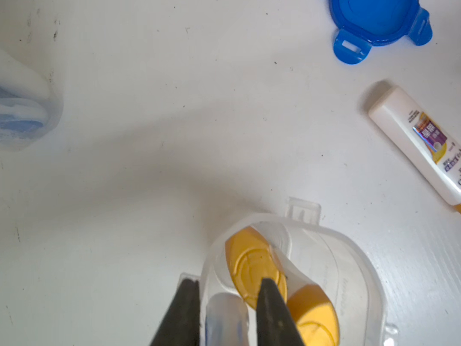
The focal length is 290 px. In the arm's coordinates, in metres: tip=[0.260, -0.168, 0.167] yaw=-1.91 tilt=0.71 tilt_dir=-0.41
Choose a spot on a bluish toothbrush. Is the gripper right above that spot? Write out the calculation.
Bluish toothbrush: at (226, 333)
Where the gripper would land: (228, 293)
Offset right in the picture ≈ -0.001 m
Offset up in the picture ≈ -0.005 m
Picture right, in the arm's axes = (cos(yaw), sin(yaw)) = (cos(-1.91), sin(-1.91)) = (-0.333, -0.943)
Picture up, in the arm's axes = (-sin(yaw), cos(yaw)) = (0.943, -0.333)
Move = offset right × picture right + offset up × picture up = -0.001 × (-0.333, -0.943) + (-0.005) × (0.943, -0.333) = (-0.004, 0.003) m
New position = tip + move = (0.260, -0.168) + (-0.004, 0.003) = (0.256, -0.165) m
Length of the move = √((-0.004)² + 0.003²) = 0.005 m
Lined up (within 0.02 m)? 0.005 < 0.02, so yes
